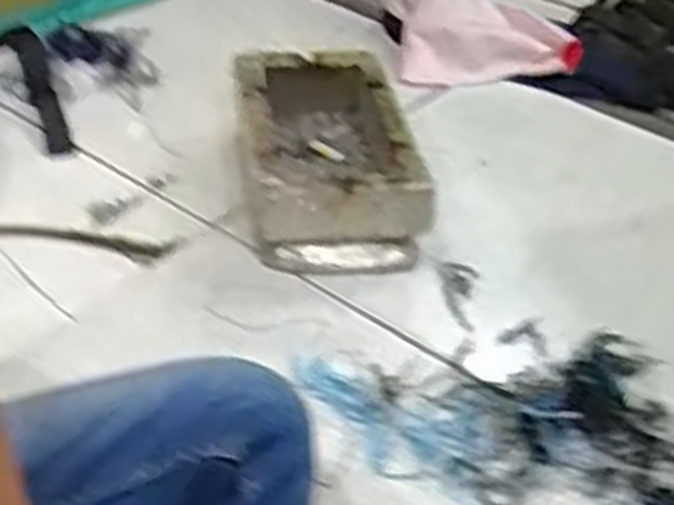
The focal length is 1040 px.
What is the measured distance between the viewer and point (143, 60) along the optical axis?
0.98m

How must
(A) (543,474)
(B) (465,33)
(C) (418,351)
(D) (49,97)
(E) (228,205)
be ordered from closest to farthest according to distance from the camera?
(A) (543,474), (C) (418,351), (E) (228,205), (D) (49,97), (B) (465,33)

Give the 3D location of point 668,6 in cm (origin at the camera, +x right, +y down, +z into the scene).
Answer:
(41.0, -30.5, 132.4)

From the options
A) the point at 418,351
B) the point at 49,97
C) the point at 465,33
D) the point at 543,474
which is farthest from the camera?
the point at 465,33

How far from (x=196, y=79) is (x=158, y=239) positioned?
0.818 ft

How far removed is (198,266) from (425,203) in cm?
17.4

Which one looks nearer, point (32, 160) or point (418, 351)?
point (418, 351)

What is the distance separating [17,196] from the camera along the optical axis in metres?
0.82

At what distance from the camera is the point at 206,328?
725mm

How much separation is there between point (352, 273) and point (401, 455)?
0.557 feet

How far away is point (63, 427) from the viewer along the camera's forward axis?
0.46 metres

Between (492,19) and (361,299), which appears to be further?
(492,19)

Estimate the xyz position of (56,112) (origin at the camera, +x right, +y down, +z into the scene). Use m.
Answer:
(-0.252, -0.126, 0.929)

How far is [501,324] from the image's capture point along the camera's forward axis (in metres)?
0.75

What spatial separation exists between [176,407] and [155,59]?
1.953 feet

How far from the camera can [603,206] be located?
2.823 feet

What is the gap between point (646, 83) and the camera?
3.912ft

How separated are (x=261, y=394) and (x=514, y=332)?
0.27 meters

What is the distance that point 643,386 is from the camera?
27.63 inches

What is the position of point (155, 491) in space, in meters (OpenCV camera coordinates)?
(-0.079, 0.104, 0.450)

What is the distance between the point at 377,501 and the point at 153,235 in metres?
0.30

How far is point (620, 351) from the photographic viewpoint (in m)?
0.72

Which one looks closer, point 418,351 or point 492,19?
point 418,351
